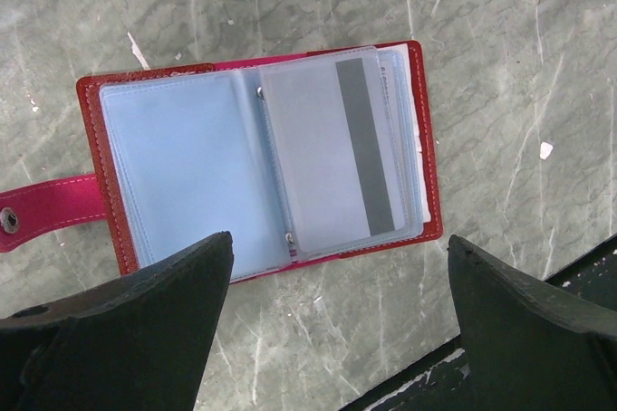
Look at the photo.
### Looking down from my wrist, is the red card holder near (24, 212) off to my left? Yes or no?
yes

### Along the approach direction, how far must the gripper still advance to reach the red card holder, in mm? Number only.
7

